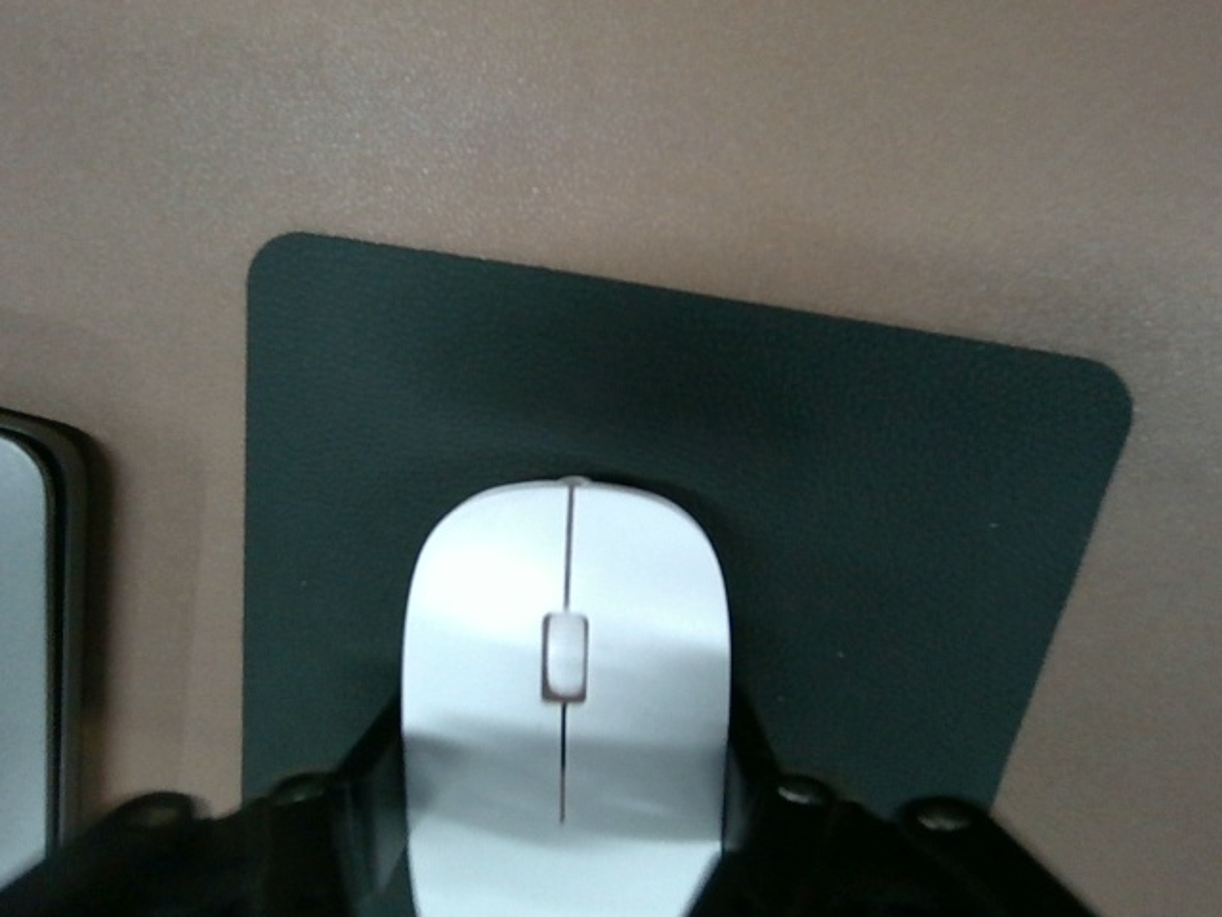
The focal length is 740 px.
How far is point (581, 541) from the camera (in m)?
0.132
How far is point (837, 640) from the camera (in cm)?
15.0
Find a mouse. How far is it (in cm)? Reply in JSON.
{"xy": [566, 625], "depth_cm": 13.1}
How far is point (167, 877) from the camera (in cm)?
9.9
